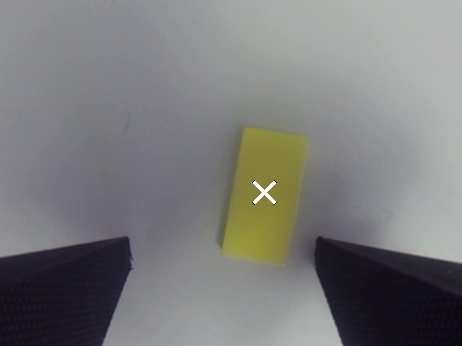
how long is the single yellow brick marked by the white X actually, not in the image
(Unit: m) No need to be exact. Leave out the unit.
0.04
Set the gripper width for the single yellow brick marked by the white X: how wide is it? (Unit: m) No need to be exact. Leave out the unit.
0.02
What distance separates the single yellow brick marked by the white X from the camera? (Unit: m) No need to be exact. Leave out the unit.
0.12
